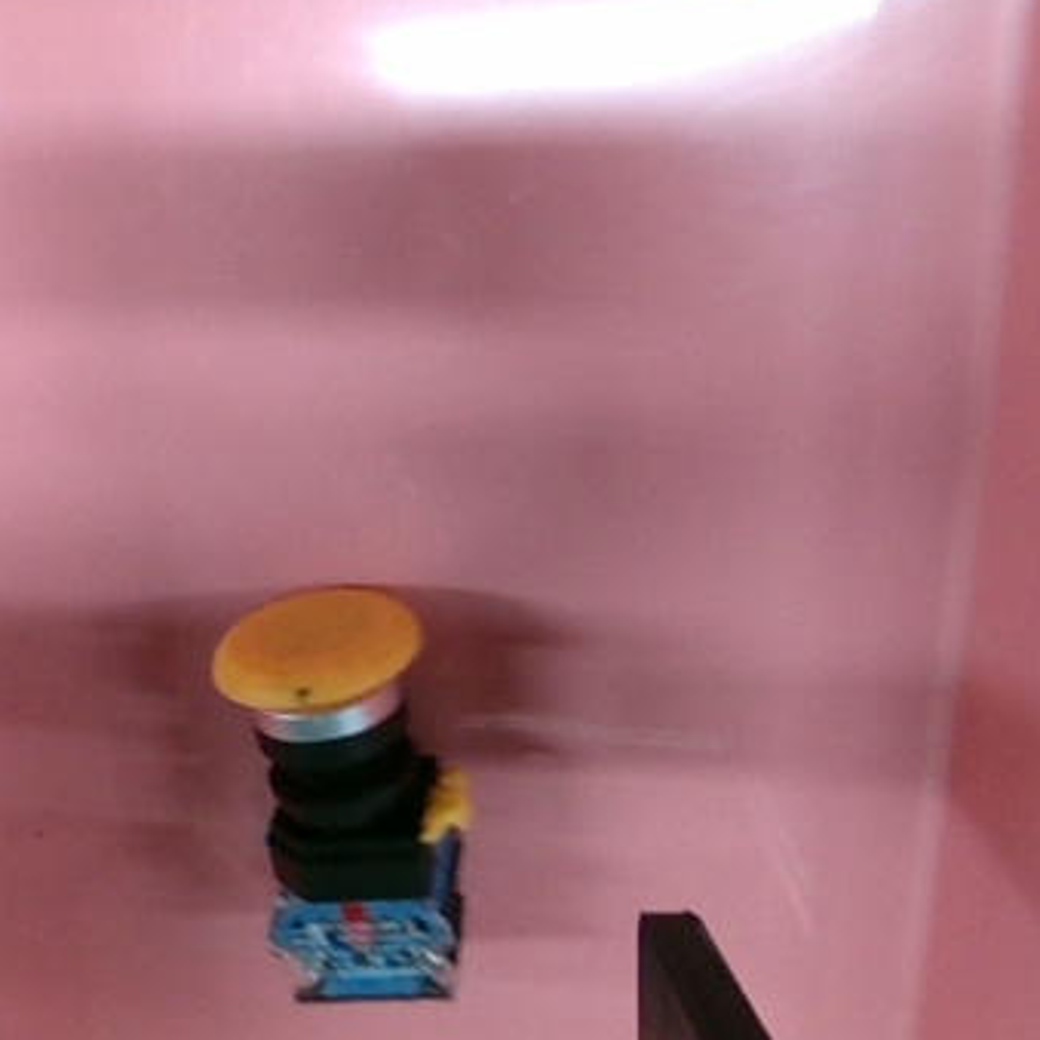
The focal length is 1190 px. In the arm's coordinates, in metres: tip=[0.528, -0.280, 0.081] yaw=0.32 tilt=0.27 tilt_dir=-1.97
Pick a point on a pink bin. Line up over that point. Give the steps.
Pink bin: pixel (713, 228)
Where the gripper would land: (359, 749)
Offset right in the picture ≈ 0.058 m
Offset up in the picture ≈ 0.089 m
Picture right, in the arm's axes = (cos(yaw), sin(yaw)) = (cos(0.32), sin(0.32)) = (0.949, 0.315)
Picture up, in the arm's axes = (-sin(yaw), cos(yaw)) = (-0.315, 0.949)
Move = offset right · picture right + offset up · picture up = 0.058 · (0.949, 0.315) + 0.089 · (-0.315, 0.949) = (0.027, 0.103) m
Goal = tip + move = (0.528, -0.280) + (0.027, 0.103) = (0.555, -0.177) m
Length of the move = √(0.027² + 0.103²) = 0.106 m
Lined up to begin with (within 0.02 m)? 0.106 ≥ 0.02, so no
